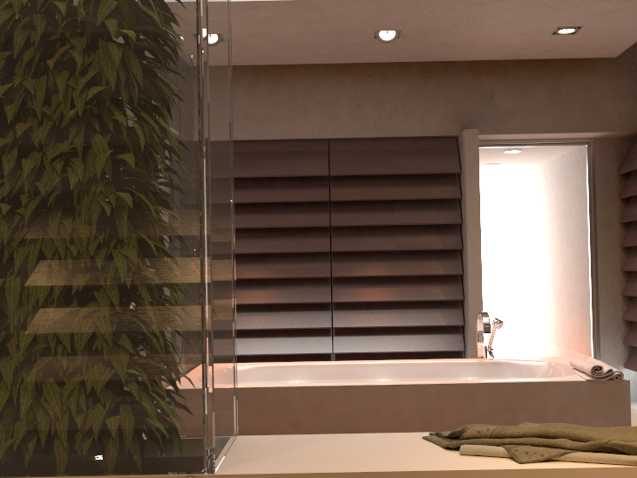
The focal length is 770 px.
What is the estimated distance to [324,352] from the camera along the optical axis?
571 cm

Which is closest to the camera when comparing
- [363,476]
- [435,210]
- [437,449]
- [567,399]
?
[363,476]

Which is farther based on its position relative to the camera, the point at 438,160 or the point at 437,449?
the point at 438,160

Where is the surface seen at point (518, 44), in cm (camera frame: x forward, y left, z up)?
(522, -135, 131)

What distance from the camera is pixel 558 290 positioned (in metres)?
6.06

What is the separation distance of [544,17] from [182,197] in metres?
3.78

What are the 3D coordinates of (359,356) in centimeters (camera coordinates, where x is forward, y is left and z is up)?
(580, -31, -88)

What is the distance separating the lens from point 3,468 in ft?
4.85

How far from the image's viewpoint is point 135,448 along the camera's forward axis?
1475mm

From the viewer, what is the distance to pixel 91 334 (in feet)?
4.88

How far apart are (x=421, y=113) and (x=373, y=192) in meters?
0.70

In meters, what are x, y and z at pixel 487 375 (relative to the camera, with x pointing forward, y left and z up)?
(4.07, -0.90, -0.72)

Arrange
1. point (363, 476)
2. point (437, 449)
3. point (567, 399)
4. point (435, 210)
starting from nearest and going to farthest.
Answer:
point (363, 476)
point (437, 449)
point (567, 399)
point (435, 210)

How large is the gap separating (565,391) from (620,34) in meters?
2.80

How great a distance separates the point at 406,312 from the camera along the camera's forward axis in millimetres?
5768

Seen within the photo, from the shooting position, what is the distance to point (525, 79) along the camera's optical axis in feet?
19.2

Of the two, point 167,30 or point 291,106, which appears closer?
point 167,30

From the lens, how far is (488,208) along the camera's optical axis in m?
6.10

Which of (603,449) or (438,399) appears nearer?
(603,449)

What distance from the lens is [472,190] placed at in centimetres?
557

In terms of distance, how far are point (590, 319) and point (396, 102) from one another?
2.29m

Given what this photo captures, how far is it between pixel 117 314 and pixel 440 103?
4.71 metres

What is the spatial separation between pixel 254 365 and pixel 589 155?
135 inches
